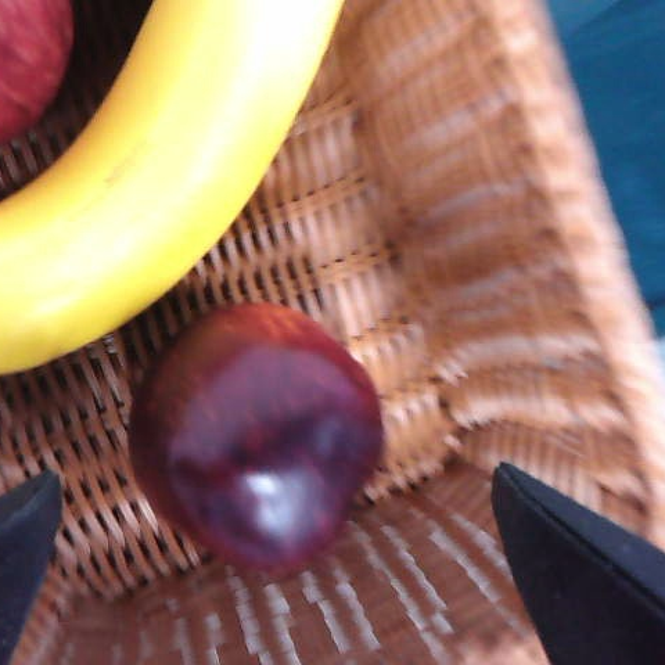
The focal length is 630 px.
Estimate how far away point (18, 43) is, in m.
0.137
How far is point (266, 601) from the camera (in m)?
0.174
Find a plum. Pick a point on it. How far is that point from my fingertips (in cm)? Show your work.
Where the fingertips would meet: pixel (284, 484), depth ≈ 12.3 cm
Plum: pixel (259, 437), depth ≈ 13.1 cm
Ahead = object depth − fingertip depth = 13.1 − 12.3 = 0.8 cm
Right of the fingertips ≈ -0.5 cm
Down from the fingertips ≈ -0.8 cm
Distance = √(ahead² + right² + down²) = √(0.8² + (-0.5)² + (-0.8)²) = 1.2 cm
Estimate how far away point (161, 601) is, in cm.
18.6
